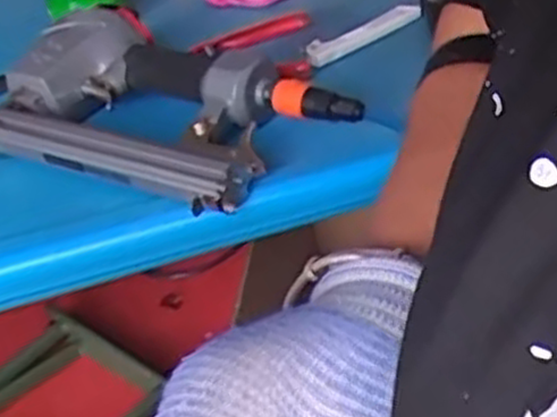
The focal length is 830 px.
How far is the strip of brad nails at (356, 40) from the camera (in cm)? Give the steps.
Edges: (306, 58), (421, 11)
Actual size ~ 10.7 cm
Apparent size = sqrt((421 - 306)**2 + (58 - 11)**2) = 124 px
Distance from the camera = focal length * actual size / apparent size = 830 * 10.7 / 124 = 71.6 cm
